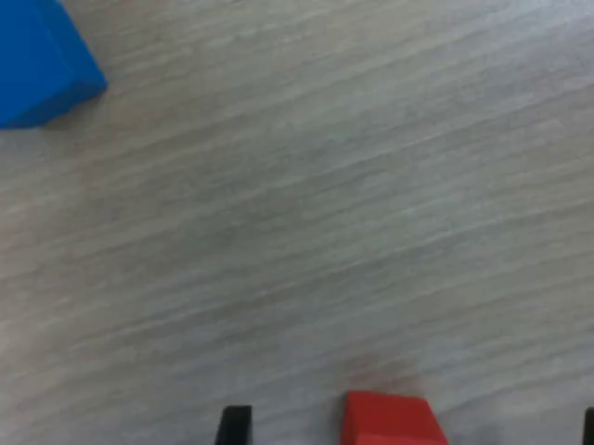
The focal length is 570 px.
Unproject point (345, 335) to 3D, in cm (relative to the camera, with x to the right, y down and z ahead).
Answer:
(1.5, 3.5, 17.7)

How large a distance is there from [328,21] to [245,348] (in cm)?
10.0

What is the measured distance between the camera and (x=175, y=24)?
15.9cm

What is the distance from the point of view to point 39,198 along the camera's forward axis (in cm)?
16.7

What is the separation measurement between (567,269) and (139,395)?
13.7 cm

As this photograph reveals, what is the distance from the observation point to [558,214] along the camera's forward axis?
0.170m

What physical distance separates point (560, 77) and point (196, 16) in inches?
4.09

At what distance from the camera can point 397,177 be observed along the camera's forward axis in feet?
0.549

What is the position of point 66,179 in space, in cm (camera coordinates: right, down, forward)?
(-6.7, -1.3, 16.7)

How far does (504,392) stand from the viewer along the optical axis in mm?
181

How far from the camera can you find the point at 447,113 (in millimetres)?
164

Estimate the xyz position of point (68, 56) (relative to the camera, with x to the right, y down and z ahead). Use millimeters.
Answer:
(-55, -41, 139)

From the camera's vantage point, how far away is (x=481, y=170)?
0.167 m

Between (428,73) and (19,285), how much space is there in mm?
136

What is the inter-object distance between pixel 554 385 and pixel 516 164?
0.071 m

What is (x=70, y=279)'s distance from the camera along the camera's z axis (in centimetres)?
17.2

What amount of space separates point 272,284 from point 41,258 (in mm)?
69

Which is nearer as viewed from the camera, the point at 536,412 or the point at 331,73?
the point at 331,73

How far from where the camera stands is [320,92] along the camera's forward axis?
0.533 feet

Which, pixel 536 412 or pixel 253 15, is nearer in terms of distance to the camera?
pixel 253 15
